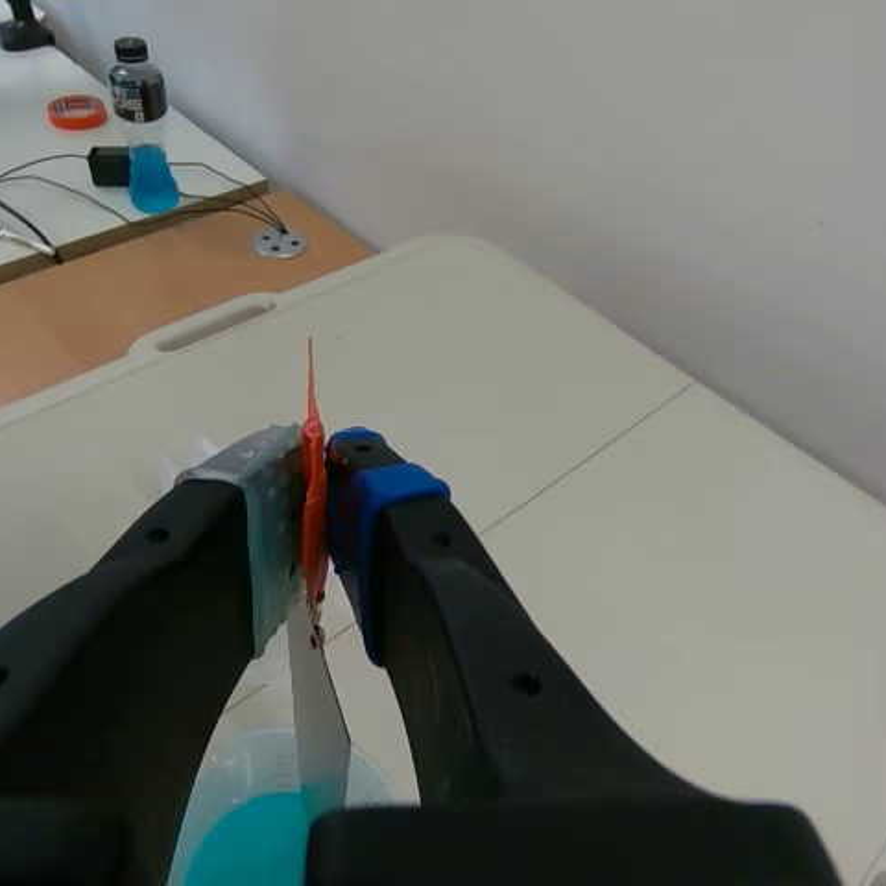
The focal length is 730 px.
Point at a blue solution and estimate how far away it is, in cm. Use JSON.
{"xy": [152, 183], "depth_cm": 105.8}
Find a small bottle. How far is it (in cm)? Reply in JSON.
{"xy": [135, 82], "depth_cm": 92.7}
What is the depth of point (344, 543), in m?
0.11
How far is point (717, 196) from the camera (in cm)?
63.4
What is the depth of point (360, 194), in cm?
102.7
